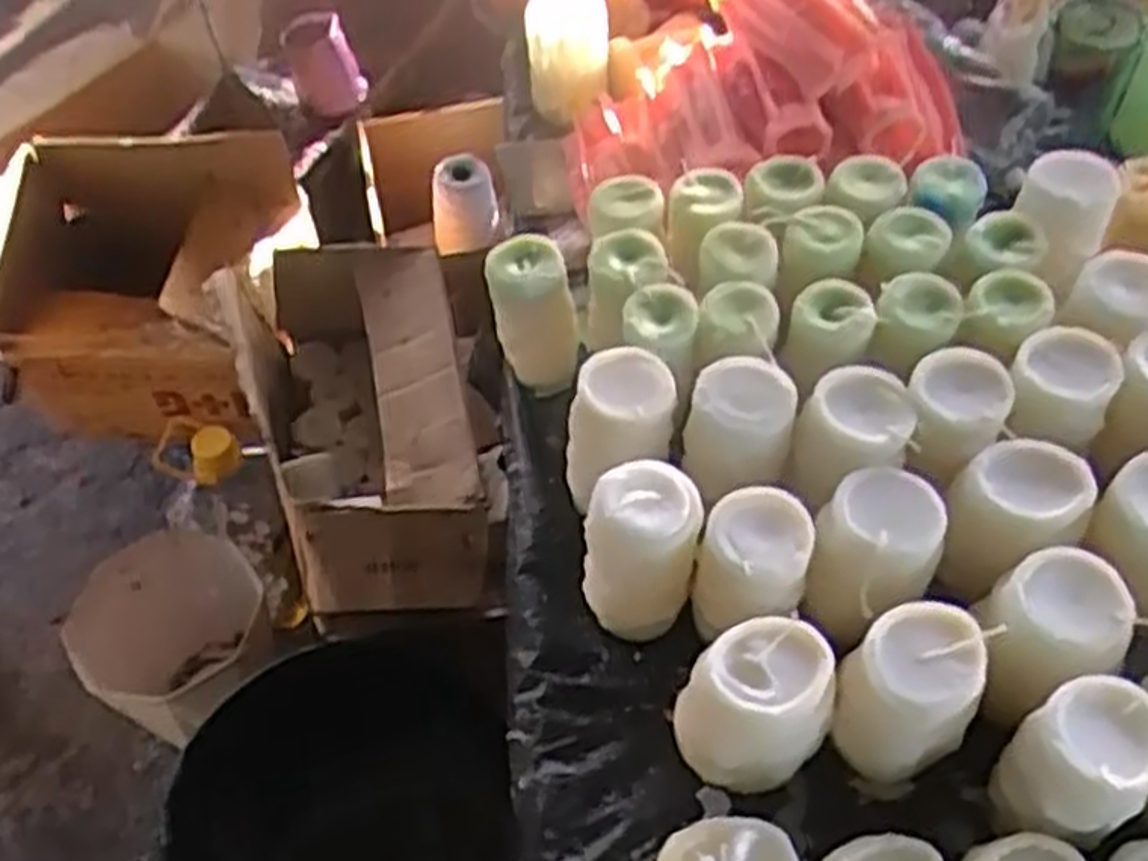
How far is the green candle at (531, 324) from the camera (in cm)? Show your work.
Edge pixels: (519, 235), (550, 393)
Actual span ≈ 11.4 cm
Span in the image = sqrt((550 - 519)^2 + (393 - 235)^2) = 161 px
Focal length ≈ 1160 px
Depth = focal length * actual span / span in the image = 1160 * 11.4 / 161 = 82.1 cm
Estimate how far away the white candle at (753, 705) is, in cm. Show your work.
Edge pixels: (753, 618), (753, 794)
Actual span ≈ 9.3 cm
Span in the image = 794 - 618 = 176 px
Depth = focal length * actual span / span in the image = 1160 * 9.3 / 176 = 61.3 cm
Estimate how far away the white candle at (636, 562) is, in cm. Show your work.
Edge pixels: (659, 461), (620, 638)
Actual span ≈ 10.7 cm
Span in the image = sqrt((659 - 620)^2 + (638 - 461)^2) = 181 px
Depth = focal length * actual span / span in the image = 1160 * 10.7 / 181 = 68.6 cm
